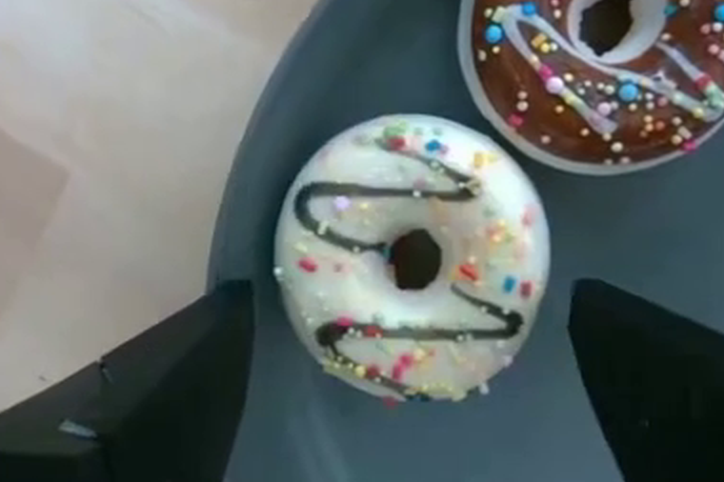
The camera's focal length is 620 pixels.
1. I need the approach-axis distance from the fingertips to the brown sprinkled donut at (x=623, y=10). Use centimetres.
1.2 centimetres
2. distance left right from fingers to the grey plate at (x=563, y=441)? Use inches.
right: 1.1 inches
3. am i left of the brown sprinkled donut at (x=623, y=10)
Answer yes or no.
yes
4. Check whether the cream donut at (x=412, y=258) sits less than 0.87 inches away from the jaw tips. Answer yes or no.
yes
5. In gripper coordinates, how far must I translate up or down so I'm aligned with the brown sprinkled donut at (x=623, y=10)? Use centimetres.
up: 5.0 centimetres
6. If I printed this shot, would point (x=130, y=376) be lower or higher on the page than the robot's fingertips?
lower
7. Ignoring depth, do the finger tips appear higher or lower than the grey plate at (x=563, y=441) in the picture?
higher
